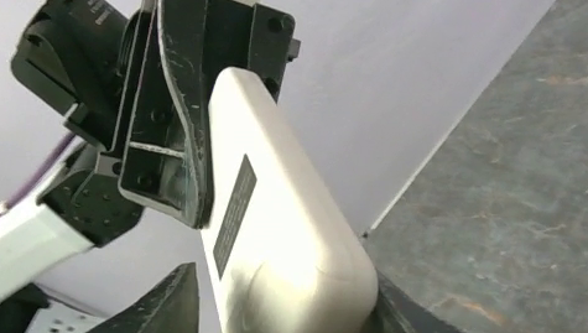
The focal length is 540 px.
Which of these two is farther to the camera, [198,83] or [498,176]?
[498,176]

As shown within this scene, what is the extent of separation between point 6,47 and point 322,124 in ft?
1.396

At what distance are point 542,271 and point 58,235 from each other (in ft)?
1.272

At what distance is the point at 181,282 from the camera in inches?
4.79

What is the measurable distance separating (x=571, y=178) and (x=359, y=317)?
1.433 ft

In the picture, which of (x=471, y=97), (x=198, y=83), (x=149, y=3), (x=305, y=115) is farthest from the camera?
(x=305, y=115)

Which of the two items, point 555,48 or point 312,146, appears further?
point 312,146

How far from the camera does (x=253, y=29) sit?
0.253 meters

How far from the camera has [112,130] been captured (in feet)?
1.127

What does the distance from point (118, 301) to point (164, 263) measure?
105 mm

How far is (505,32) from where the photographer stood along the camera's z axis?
75.3 centimetres

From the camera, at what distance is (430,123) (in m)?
0.787

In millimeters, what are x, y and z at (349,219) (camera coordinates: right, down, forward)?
(86, 84, 828)

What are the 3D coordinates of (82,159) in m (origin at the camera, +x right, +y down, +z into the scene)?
(-0.147, -0.005, 0.369)

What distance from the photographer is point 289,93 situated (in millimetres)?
751

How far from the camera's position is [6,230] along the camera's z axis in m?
0.387

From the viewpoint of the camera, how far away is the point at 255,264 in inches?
5.33

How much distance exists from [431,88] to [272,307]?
693 mm

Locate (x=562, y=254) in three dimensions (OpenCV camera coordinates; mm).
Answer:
(221, 73, 440)

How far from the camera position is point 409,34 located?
739mm

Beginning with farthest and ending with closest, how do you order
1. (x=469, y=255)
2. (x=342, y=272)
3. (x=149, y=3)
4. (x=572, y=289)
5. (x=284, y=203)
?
1. (x=469, y=255)
2. (x=572, y=289)
3. (x=149, y=3)
4. (x=284, y=203)
5. (x=342, y=272)

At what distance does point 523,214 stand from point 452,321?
0.396 ft

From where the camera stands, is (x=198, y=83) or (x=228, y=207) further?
(x=198, y=83)
